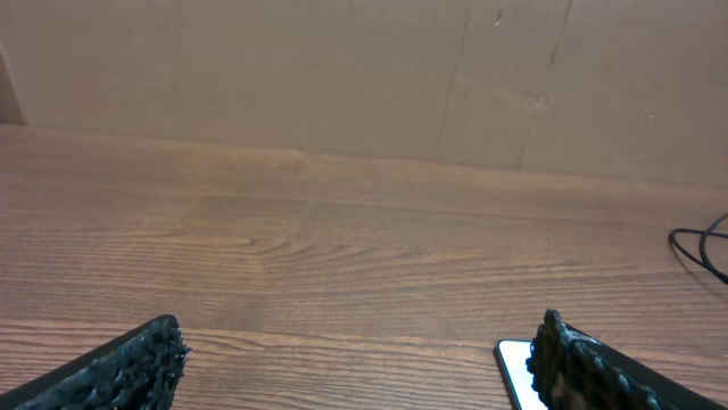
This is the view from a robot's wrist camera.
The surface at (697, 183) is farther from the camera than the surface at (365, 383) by 40 cm.
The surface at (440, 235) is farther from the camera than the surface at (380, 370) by 16 cm.
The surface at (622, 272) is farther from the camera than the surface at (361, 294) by 7 cm.
